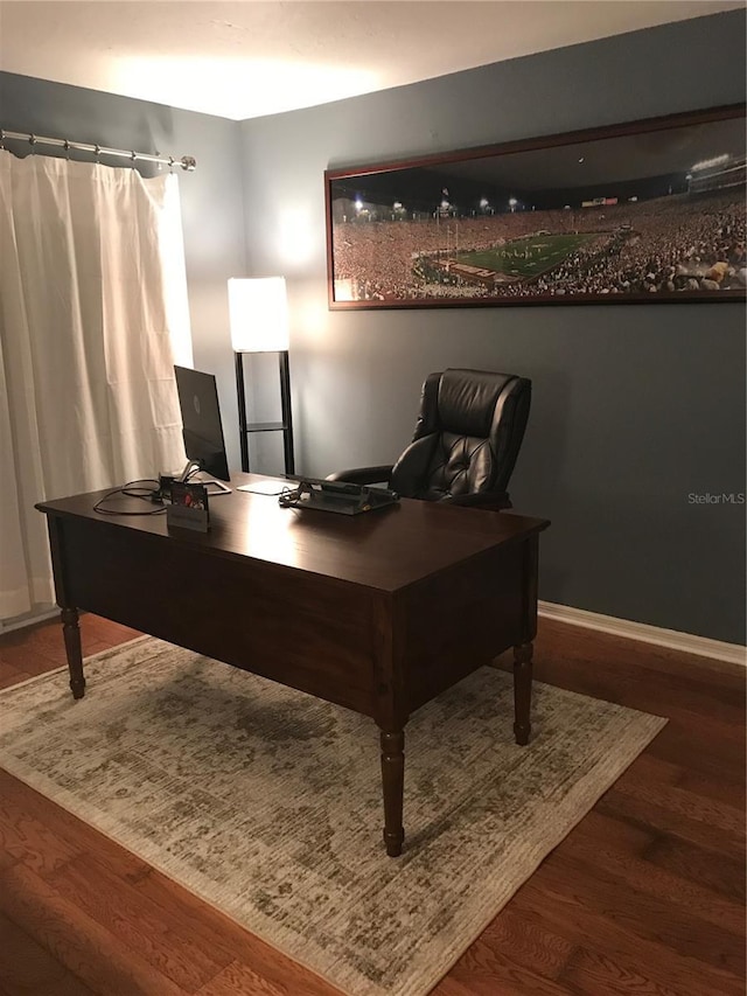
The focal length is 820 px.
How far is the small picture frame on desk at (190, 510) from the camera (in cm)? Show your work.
Opposite edges: (188, 482), (188, 529)
Physical size: about 14.2 cm
Size in the image = 529 - 482 = 47 px
Depth = focal length * physical size / size in the image = 820 * 14.2 / 47 = 247.7 cm
